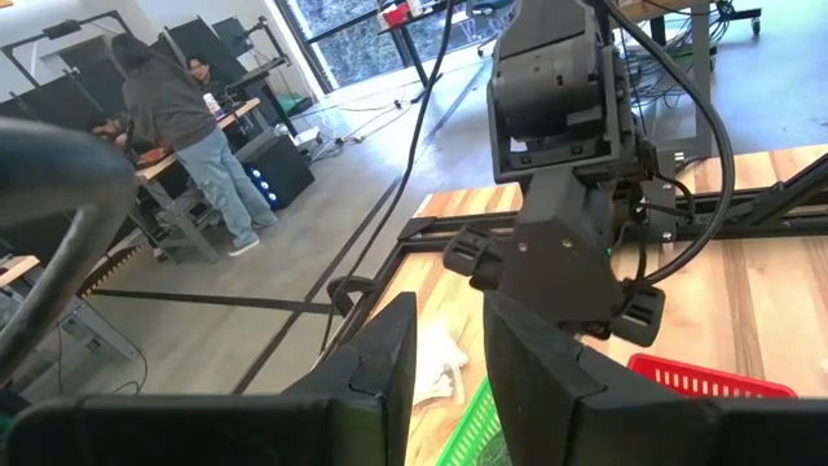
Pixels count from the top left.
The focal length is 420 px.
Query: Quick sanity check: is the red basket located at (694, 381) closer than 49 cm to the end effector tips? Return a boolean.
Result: True
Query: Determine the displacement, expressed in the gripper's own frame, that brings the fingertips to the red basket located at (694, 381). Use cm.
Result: Right by 22.4 cm, down by 17.9 cm and forward by 19.3 cm
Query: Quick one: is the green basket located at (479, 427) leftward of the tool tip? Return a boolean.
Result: False
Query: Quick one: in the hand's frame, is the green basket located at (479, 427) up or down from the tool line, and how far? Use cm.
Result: Down by 25.8 cm
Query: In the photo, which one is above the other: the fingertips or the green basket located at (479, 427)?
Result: The fingertips
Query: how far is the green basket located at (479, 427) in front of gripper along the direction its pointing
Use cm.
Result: 22.3 cm
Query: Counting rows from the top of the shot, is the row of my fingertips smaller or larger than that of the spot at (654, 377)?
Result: Smaller
